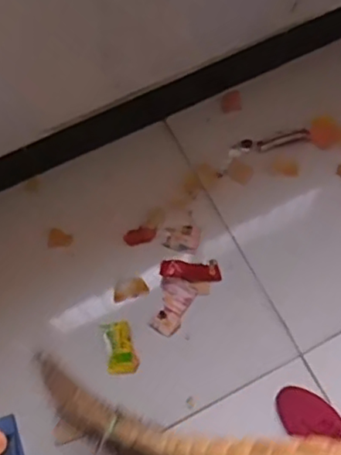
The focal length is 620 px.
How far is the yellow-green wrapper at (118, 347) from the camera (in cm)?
120.1
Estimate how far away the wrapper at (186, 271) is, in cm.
125.9
